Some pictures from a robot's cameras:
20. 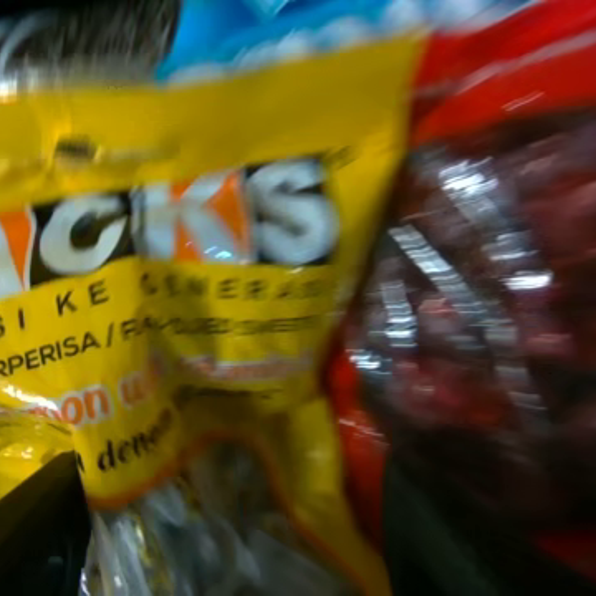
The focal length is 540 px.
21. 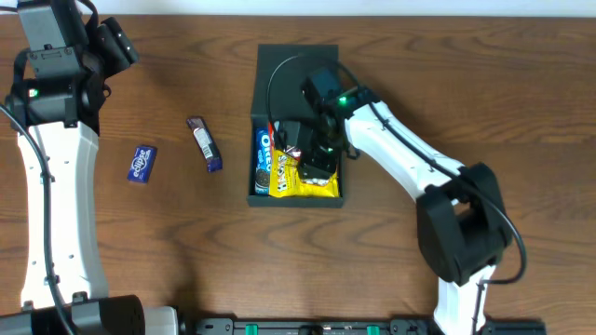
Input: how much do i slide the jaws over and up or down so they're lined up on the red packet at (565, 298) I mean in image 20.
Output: Needs 0.060m right and 0.031m up to point at the red packet at (565, 298).
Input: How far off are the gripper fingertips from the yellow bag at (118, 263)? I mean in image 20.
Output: I'd put it at 0.044m.
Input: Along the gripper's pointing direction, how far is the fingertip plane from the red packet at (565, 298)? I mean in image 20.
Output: Looks like 0.015m.
